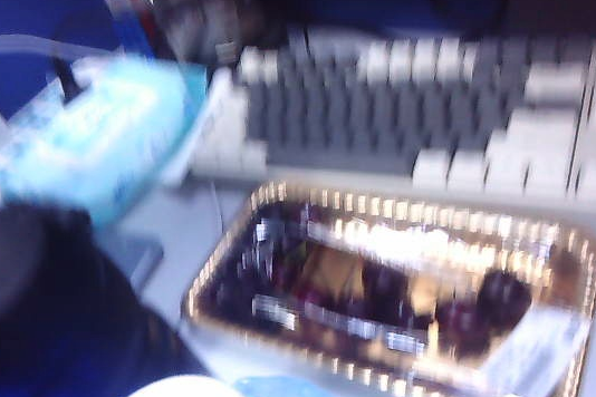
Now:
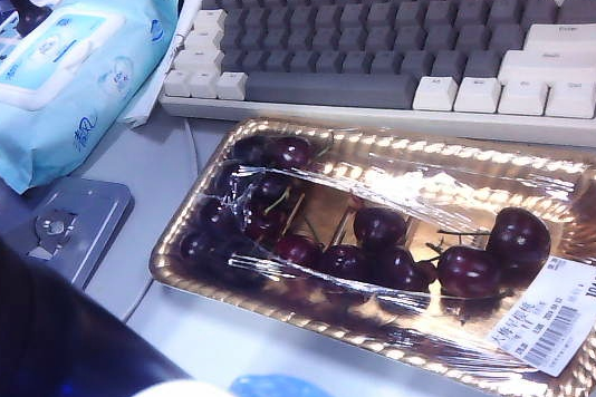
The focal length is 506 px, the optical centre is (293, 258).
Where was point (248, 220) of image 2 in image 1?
[269, 267]
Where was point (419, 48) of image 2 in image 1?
[417, 128]
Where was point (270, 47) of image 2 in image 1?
[289, 122]
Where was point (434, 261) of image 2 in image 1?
[433, 305]
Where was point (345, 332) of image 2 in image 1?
[354, 366]
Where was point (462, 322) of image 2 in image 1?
[457, 359]
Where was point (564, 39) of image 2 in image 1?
[540, 122]
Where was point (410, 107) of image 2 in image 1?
[410, 175]
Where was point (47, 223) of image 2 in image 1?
hidden
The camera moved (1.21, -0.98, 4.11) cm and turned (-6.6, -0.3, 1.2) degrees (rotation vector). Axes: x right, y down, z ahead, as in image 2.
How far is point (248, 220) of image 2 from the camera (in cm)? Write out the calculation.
Match in image 1: (269, 267)
Lens distortion: small
Without the rotation = (269, 267) rotated by (6.6, 0.3, -1.2) degrees = (271, 209)
Parallax in x = 271 - 248 = 23 px
Pixels from centre = 271 - 293 = -22 px
Depth = (focal length * move right - pixels from centre * move ahead) / parallax = (506 * 1.21 - (-22) * 4.11) / 23 = (612.26 - (-90.42)) / 23 = 702.68 / 23 = 30.6 cm
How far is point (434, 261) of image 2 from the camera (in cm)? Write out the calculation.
Match in image 1: (433, 305)
Lens distortion: small
Without the rotation = (433, 305) rotated by (6.6, 0.3, -1.2) degrees = (436, 244)
Parallax in y = 244 - 261 = -17 px
Pixels from centre = 244 - 258 = -14 px
Depth = (focal length * move down - pixels from centre * move ahead) / parallax = (506 * (-0.98) - (-14) * 4.11) / (-17) = (-495.88 - (-57.54)) / (-17) = -438.34 / (-17) = 25.8 cm
